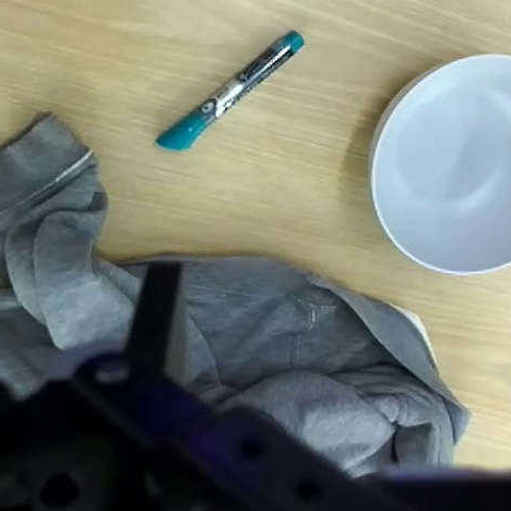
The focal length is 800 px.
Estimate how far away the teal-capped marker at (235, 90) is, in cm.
59.9
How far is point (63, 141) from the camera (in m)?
0.584
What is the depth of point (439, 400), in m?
0.670
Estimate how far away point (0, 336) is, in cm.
60.8
